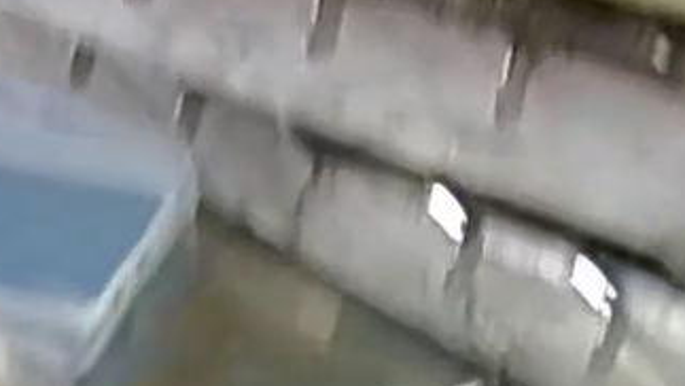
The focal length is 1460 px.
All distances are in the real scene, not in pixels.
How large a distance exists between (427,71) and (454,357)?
18.4cm

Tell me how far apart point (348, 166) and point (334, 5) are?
0.401 ft

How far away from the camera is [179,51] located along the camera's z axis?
573 mm

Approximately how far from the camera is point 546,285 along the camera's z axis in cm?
58.6

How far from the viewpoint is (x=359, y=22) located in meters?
0.519

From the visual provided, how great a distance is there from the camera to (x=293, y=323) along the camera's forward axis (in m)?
0.661

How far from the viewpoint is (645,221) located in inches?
20.72

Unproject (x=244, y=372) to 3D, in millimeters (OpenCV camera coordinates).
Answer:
(-43, 78, 640)

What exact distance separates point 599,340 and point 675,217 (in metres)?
0.076

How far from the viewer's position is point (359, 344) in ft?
2.182

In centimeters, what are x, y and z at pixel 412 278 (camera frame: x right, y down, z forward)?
(3.1, 3.8, 65.2)

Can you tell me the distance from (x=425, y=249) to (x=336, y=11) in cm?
14.9

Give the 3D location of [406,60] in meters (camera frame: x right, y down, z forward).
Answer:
(0.022, -0.047, 0.523)

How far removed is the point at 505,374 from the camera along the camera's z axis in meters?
0.624

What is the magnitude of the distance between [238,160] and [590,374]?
0.185m

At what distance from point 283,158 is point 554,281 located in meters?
0.133

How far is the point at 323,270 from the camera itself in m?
0.684

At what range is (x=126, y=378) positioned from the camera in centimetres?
63.4
